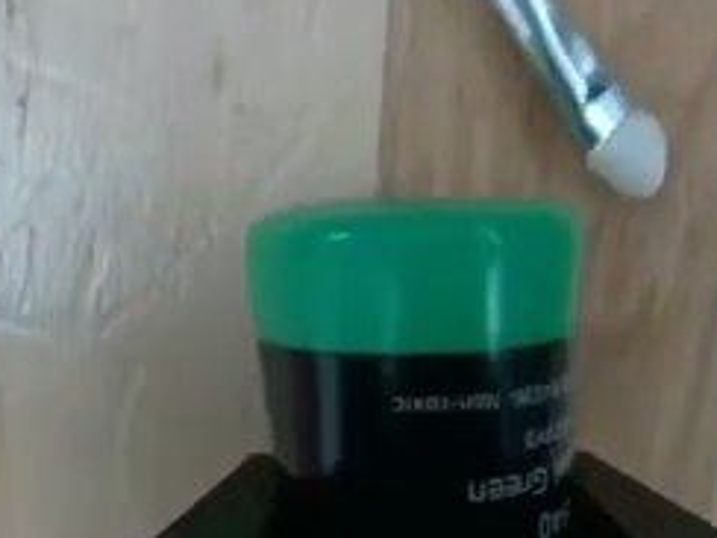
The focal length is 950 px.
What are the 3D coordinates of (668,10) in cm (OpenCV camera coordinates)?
(3.7, -3.1, 11.7)

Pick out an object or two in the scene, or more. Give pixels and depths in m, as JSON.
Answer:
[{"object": "green paint bottle", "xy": [418, 357], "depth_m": 0.082}]

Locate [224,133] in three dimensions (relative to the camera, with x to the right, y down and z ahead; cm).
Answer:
(-1.6, -1.6, 11.4)

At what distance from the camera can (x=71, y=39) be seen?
0.11 meters

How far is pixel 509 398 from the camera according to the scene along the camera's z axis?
84 mm

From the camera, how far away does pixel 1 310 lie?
113mm

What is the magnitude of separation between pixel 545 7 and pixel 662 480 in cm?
6.1

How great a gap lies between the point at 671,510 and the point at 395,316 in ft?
0.10

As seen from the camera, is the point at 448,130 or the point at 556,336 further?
the point at 448,130

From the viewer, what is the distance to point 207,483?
0.12m

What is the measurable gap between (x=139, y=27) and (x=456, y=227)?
5.1 cm

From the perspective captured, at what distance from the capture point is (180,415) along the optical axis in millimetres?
116

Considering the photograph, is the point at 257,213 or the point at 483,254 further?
the point at 257,213

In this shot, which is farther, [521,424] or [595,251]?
[595,251]

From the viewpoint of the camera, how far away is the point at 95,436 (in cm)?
11.5

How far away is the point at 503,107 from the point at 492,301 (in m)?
0.04

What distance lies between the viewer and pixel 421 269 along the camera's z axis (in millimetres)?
82

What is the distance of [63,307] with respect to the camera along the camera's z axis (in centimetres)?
11.4
